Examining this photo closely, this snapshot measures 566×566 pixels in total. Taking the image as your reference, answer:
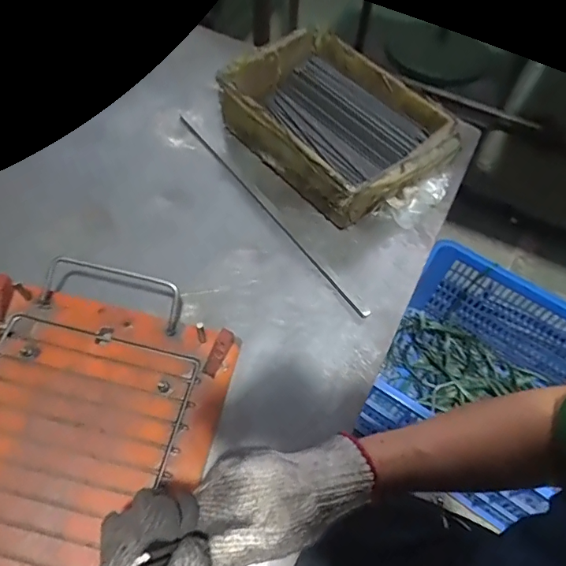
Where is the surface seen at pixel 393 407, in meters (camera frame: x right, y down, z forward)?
(0.233, 0.263, 0.975)

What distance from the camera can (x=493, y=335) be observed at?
3.909ft

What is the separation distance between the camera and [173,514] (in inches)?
9.94

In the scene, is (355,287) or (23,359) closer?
(23,359)

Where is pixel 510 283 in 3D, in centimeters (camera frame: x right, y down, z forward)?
(50.5, 0.1, 103.0)

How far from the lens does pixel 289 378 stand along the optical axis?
44.4 centimetres

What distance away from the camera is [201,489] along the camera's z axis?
295mm

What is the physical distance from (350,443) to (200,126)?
46.1cm

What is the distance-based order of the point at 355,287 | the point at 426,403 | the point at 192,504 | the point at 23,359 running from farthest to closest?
the point at 426,403
the point at 355,287
the point at 23,359
the point at 192,504

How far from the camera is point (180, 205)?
55.0 cm

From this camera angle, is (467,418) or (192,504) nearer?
(192,504)

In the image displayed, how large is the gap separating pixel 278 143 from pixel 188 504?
39.7cm

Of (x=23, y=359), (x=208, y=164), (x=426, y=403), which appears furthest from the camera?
(x=426, y=403)

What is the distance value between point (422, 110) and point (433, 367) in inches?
30.76

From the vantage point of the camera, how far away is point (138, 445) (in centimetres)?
39.4

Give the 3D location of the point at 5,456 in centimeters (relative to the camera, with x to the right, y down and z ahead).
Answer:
(-22.8, 14.2, 38.0)

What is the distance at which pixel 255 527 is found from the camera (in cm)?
28.4

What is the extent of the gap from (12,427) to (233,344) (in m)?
0.199

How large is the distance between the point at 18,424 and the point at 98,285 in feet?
0.507

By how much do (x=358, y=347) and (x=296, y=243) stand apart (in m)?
0.138

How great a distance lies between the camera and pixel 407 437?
0.340 m

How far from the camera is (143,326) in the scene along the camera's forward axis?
1.482 feet

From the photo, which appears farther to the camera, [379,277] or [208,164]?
[208,164]
